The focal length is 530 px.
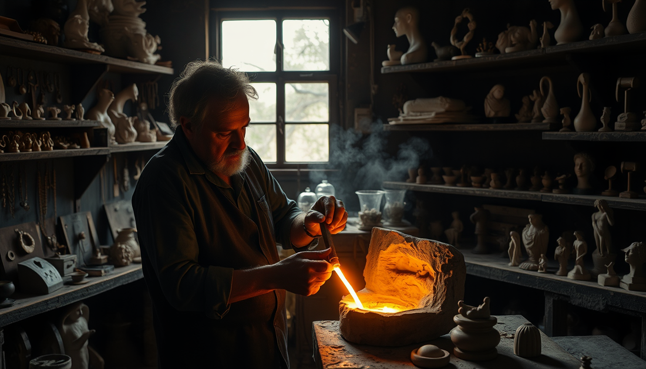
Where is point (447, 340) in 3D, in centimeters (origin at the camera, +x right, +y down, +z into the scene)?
(51, 63, 216)

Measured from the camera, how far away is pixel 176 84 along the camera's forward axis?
7.52 ft

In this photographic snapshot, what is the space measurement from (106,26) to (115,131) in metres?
0.81

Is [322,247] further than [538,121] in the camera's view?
Yes

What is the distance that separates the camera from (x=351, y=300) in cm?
231

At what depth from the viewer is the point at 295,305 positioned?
14.1 feet

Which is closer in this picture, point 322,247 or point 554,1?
point 554,1

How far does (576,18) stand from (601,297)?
1745mm

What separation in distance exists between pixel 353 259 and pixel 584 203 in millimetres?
1702

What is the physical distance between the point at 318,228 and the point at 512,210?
224 cm

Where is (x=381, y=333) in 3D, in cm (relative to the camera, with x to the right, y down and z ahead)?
(23, 58, 206)

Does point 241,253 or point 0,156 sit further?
point 0,156

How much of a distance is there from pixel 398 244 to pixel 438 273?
252 millimetres

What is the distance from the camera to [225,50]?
4820 millimetres

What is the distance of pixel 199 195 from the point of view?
2.16 meters

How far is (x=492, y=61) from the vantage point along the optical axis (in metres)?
3.77

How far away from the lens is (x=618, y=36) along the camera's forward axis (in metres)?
3.06

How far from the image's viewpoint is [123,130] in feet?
13.1

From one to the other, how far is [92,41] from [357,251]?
2.54 m

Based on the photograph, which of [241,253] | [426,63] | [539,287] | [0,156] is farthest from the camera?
[426,63]

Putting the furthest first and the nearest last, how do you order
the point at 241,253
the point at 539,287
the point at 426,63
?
the point at 426,63, the point at 539,287, the point at 241,253

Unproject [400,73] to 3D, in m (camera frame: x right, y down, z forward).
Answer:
(0.67, -0.97, 4.63)

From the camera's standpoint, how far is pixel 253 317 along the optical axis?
220 centimetres
